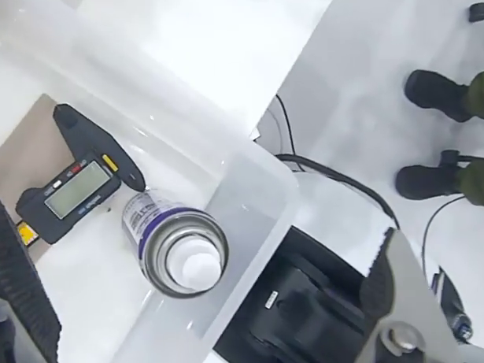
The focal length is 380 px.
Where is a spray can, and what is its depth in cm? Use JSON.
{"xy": [181, 244], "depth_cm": 16.5}
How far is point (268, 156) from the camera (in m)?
0.184
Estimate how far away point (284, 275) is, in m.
0.870
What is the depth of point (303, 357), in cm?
83.0
